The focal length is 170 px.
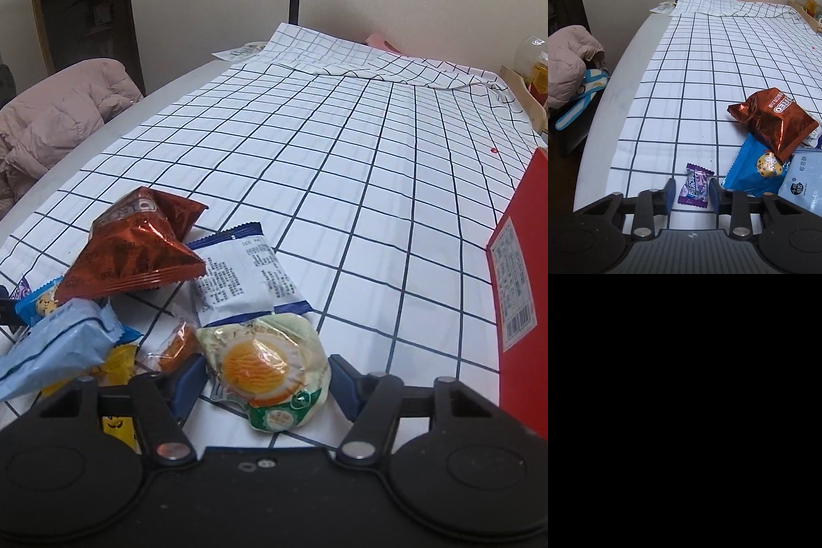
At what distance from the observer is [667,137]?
20.5cm

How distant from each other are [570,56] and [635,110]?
2.131 ft

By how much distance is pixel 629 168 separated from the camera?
182mm

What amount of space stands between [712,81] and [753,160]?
16.2 cm

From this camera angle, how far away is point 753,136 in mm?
174

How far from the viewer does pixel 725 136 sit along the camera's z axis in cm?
20.3

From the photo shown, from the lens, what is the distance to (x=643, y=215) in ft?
0.234

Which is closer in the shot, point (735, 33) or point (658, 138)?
point (658, 138)

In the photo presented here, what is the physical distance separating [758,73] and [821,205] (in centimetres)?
25.9

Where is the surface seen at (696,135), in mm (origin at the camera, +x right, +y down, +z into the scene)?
(14, -2, 205)

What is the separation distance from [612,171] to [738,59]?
304 millimetres

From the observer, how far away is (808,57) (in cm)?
34.6

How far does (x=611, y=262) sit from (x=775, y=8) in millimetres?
993

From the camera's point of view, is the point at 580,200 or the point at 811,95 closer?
the point at 580,200

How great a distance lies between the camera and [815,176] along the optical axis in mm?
108

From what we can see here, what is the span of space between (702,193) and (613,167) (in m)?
0.106

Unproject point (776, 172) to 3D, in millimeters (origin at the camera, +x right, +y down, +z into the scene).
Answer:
(83, 32, 134)

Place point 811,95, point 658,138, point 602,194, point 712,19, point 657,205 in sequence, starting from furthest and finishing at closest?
1. point 712,19
2. point 811,95
3. point 658,138
4. point 602,194
5. point 657,205

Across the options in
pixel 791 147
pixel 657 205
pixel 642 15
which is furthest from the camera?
pixel 642 15

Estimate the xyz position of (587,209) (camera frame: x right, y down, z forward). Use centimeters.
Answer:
(-5.2, 3.8, 7.2)

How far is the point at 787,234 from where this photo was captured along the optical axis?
4.8cm

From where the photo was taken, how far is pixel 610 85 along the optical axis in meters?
0.273

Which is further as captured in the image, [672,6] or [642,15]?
[642,15]
